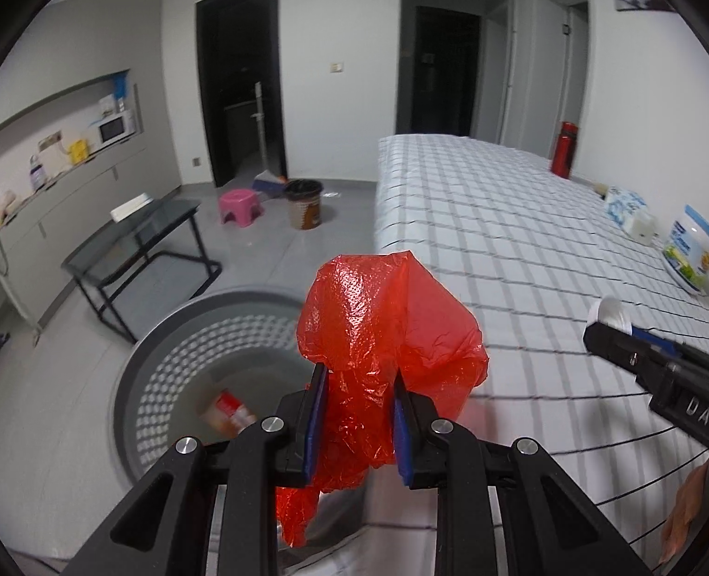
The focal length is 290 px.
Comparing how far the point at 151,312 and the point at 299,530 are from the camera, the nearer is the point at 299,530.
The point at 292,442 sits 7.0 cm from the camera.
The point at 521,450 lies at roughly 6.0 cm from the camera.
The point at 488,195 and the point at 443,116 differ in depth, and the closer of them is the point at 488,195.
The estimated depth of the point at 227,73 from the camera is 203.9 cm.
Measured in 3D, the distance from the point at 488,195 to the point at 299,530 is 54.0 cm.
